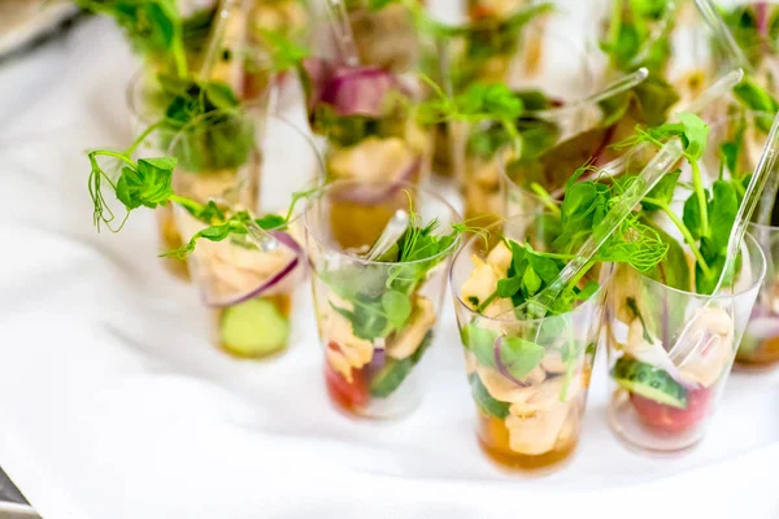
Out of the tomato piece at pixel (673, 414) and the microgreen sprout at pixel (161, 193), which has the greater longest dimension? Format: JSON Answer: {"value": "microgreen sprout"}
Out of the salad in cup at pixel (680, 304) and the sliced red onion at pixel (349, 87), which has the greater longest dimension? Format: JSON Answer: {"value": "salad in cup"}
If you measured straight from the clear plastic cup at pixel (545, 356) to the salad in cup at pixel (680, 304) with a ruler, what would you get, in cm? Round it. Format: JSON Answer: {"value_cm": 5}
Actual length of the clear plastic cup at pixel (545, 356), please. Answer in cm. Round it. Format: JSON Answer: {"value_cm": 9}
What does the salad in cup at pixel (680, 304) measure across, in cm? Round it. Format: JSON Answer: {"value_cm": 5}
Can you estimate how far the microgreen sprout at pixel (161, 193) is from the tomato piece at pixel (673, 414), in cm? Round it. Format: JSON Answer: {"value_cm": 20}
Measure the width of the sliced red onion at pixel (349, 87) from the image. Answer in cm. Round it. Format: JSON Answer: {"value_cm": 2}
